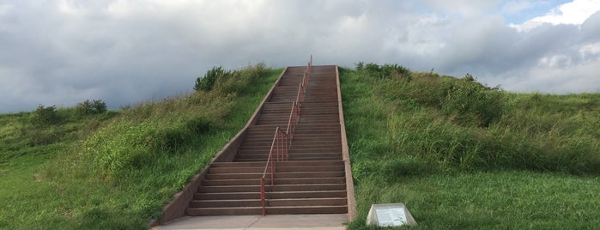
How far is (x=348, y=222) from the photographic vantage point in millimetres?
7941

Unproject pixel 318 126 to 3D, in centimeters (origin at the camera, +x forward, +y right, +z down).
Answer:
(1798, 65, 42)

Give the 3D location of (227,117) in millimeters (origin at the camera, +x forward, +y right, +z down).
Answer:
(20141, -2895, 86)

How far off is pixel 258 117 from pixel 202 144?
4.82 m

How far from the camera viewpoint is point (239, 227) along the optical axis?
8586 mm

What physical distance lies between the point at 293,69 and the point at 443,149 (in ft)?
70.6

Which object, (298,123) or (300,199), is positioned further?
(298,123)

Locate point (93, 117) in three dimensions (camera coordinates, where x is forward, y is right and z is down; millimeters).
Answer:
(26234, -10818, 112)

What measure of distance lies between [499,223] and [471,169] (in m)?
5.33

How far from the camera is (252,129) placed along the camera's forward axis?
56.6 ft

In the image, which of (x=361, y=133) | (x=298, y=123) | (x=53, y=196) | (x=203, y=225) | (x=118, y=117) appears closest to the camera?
(x=203, y=225)

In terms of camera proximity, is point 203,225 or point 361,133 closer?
point 203,225

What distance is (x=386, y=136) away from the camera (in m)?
14.3

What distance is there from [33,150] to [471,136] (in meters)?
17.3

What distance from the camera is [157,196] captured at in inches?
393

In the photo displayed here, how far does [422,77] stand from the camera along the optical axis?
98.6 ft

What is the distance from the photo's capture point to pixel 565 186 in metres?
9.89

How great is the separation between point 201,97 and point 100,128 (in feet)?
16.8

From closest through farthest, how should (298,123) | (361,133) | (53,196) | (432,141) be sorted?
(53,196) < (432,141) < (361,133) < (298,123)

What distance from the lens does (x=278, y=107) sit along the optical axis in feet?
70.1

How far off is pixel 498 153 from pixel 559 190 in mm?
3487

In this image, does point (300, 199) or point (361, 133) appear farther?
point (361, 133)

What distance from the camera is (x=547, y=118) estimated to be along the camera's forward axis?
19406 millimetres
